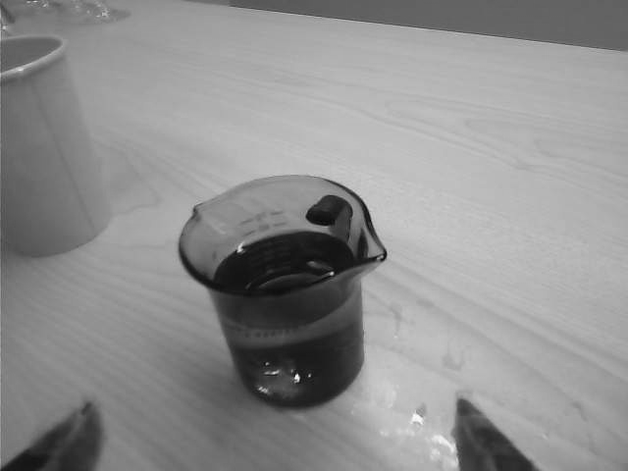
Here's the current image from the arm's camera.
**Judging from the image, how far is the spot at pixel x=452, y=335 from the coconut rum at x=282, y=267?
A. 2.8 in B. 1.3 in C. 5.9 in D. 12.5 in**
A. 2.8 in

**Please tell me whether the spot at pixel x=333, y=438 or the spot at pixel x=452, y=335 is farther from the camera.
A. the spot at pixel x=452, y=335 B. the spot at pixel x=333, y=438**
A. the spot at pixel x=452, y=335

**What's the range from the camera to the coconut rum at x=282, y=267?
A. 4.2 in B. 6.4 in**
B. 6.4 in

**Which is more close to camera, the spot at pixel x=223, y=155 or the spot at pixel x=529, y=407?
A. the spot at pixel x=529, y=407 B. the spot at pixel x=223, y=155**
A. the spot at pixel x=529, y=407

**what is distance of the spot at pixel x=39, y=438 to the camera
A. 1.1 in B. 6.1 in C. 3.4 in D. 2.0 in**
B. 6.1 in

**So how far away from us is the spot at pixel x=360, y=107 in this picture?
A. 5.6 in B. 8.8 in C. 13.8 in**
C. 13.8 in

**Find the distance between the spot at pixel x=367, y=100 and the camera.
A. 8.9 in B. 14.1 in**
B. 14.1 in

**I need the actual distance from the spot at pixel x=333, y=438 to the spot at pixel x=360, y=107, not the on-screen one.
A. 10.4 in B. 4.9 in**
A. 10.4 in

